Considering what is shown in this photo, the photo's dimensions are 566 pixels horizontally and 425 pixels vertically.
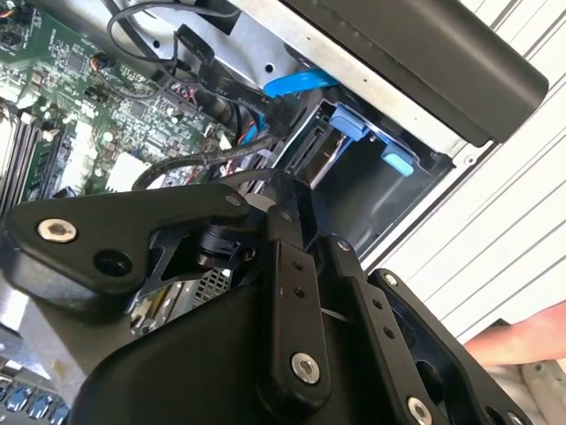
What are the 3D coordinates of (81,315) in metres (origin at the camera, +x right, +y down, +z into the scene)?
(-0.038, 0.020, 0.066)

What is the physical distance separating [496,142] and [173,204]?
0.455ft

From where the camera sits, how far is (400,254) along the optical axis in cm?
38.2

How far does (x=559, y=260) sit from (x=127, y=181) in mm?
457

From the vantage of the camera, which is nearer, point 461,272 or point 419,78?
point 419,78

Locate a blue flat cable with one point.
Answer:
(296, 84)

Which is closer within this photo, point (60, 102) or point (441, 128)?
point (441, 128)

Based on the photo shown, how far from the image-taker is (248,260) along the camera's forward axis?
112 mm

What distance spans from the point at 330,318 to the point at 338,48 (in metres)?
0.103

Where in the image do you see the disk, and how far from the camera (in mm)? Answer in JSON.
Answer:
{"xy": [305, 153], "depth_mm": 182}

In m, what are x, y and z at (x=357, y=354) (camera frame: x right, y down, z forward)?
(0.018, 0.034, 0.083)

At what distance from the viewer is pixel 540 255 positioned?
0.371 metres

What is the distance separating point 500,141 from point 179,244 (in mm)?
138

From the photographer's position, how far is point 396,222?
18.3cm

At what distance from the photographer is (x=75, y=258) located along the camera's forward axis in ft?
0.214

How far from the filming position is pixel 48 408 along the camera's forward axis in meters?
0.340

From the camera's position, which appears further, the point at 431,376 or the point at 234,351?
the point at 431,376

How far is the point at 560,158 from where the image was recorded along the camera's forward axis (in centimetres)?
31.5

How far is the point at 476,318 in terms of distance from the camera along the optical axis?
1.396ft
